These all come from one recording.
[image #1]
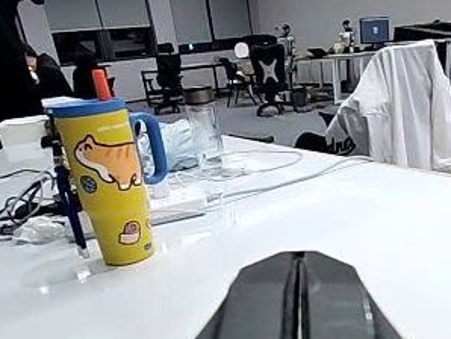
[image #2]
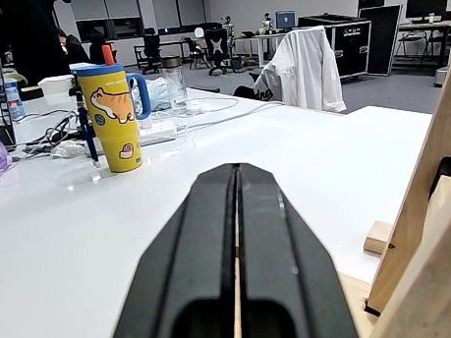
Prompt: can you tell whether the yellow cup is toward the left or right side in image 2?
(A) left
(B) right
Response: A

